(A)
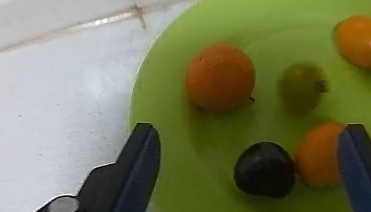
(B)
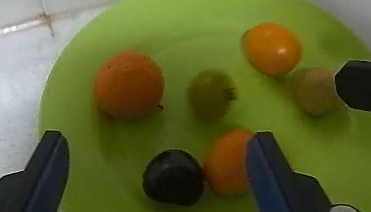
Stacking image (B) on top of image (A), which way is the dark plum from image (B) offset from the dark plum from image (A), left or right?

left

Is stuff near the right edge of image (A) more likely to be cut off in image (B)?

no

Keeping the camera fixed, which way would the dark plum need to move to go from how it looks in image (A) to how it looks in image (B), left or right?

left

